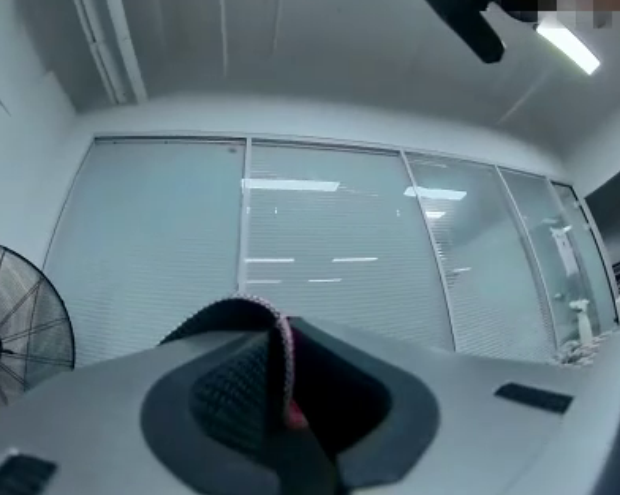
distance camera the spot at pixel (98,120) 1.11 meters
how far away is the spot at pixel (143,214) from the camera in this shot 1.04 meters
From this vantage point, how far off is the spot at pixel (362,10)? 1.39 meters
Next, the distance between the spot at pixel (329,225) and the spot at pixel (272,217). 0.31 meters
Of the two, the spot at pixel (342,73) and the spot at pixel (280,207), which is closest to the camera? the spot at pixel (280,207)
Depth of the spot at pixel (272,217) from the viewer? 1.21 meters
